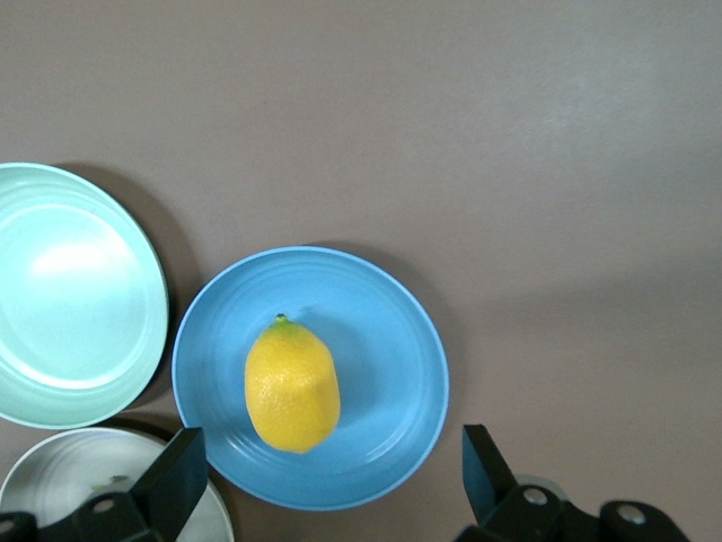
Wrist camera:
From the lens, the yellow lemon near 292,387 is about 26.7 centimeters away.
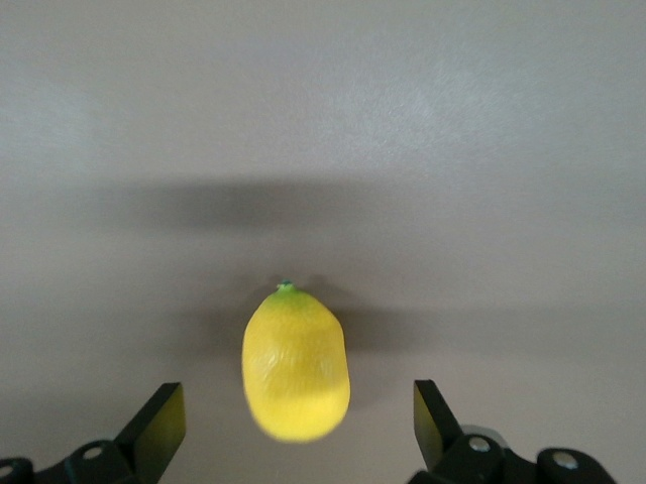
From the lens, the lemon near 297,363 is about 19.5 centimeters away.
